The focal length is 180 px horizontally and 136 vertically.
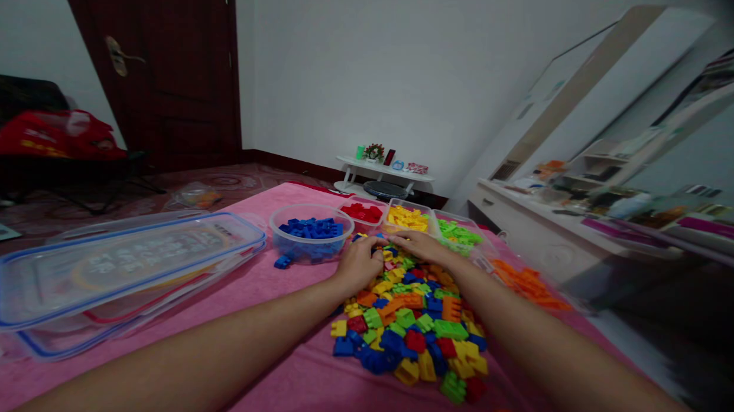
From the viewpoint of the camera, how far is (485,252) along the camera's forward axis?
0.462m

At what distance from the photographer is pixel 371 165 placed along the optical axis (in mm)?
1906

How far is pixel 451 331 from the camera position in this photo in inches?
9.52

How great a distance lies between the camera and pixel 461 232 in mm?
538

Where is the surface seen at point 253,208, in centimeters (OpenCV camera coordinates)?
(-29.0, 0.8, 45.0)

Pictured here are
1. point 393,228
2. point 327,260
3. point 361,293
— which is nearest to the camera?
point 361,293

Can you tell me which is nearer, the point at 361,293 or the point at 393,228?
the point at 361,293

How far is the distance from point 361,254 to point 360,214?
0.212 meters

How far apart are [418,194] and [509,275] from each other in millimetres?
1687

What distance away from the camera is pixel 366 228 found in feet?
1.439

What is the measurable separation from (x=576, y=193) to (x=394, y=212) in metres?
1.163

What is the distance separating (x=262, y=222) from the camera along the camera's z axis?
35.7 centimetres

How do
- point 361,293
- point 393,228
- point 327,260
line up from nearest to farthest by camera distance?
1. point 361,293
2. point 327,260
3. point 393,228

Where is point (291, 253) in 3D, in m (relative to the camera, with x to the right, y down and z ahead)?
(-0.136, 0.112, 0.318)

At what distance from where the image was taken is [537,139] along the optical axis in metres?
1.183

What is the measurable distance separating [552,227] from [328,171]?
6.859 feet

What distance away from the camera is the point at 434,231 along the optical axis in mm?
486

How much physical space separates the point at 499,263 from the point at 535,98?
1590 millimetres

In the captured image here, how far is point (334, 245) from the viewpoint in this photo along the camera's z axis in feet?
1.194

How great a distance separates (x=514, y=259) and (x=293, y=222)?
0.617 m

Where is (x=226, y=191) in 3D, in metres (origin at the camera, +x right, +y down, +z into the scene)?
(-1.373, -0.184, 1.713)
